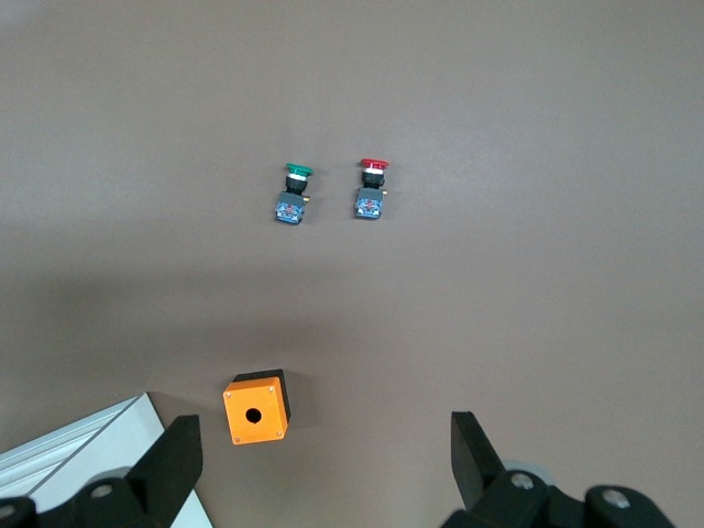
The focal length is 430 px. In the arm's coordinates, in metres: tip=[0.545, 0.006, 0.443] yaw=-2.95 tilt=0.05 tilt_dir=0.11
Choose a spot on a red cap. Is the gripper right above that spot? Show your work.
Red cap: pixel (372, 164)
Spot straight below the gripper: (358, 272)
Offset right in the picture ≈ 0.021 m
Offset up in the picture ≈ 0.148 m
Picture right, in the arm's axes = (cos(yaw), sin(yaw)) = (cos(-2.95), sin(-2.95)) = (-0.982, -0.190)
Picture up, in the arm's axes = (-sin(yaw), cos(yaw)) = (0.190, -0.982)
Move = offset right × picture right + offset up × picture up = 0.021 × (-0.982, -0.190) + 0.148 × (0.190, -0.982) = (0.007, -0.149) m
Goal = tip + move = (0.545, 0.006) + (0.007, -0.149) = (0.552, -0.143) m
Length of the move = √(0.007² + (-0.149)²) = 0.149 m
Lined up (within 0.02 m)? 0.149 ≥ 0.02, so no
